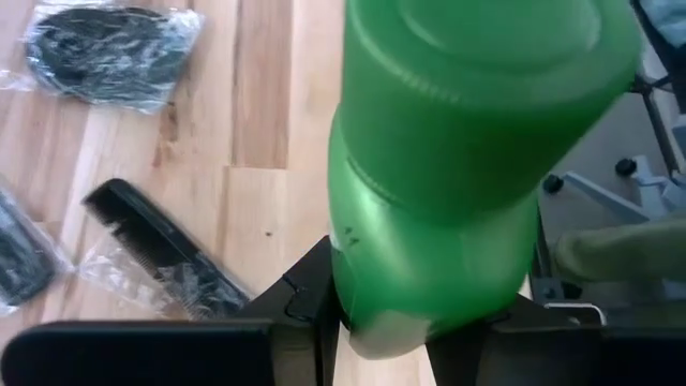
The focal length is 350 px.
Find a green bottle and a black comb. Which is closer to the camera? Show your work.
Green bottle: at (485, 79), depth ≈ 3.9 cm
Black comb: at (158, 245), depth ≈ 20.7 cm
Compare the depths: 3.9 < 20.7
Answer: green bottle
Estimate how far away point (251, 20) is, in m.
0.28
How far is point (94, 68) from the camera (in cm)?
22.9
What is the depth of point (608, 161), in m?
1.34
